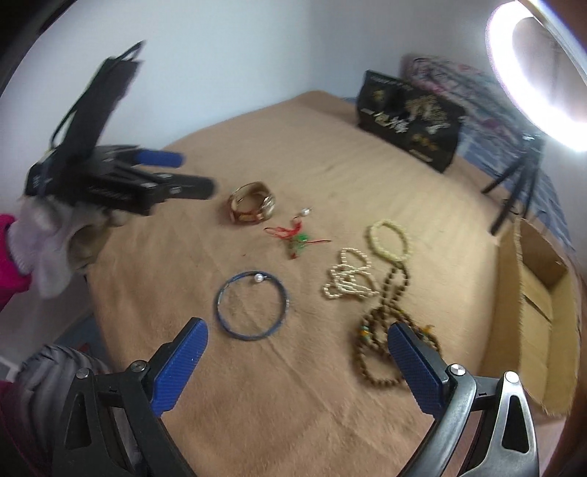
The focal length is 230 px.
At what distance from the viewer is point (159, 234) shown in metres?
0.26

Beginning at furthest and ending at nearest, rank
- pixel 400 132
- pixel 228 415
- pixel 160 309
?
pixel 400 132
pixel 160 309
pixel 228 415

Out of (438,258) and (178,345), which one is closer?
(178,345)

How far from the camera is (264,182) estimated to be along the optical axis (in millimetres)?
312

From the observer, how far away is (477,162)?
45.5 cm

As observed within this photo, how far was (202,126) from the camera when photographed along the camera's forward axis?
0.45 meters

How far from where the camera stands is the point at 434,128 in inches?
12.54

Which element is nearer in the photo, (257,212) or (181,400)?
(181,400)

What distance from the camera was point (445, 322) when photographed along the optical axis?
18.8 centimetres

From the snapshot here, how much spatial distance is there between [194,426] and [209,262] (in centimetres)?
17.0

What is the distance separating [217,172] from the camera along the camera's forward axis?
0.33 metres

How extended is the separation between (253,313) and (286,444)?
122 mm

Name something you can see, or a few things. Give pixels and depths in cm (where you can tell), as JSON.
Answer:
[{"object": "blue bangle", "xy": [251, 306]}, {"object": "red-strap watch", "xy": [253, 207], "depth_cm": 27.9}, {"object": "black printed box", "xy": [407, 121], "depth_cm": 35.3}, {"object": "white pearl strand", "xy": [349, 280]}, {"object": "open cardboard box", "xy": [542, 312]}, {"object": "red-and-green cord charm", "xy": [297, 236]}]

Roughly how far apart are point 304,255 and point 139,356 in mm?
204

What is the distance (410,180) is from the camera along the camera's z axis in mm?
330

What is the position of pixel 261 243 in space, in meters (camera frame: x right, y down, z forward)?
(-0.037, -0.013, 0.248)

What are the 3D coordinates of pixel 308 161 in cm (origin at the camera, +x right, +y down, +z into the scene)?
(2.2, -15.3, 34.6)

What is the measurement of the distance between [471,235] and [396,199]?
0.13 meters
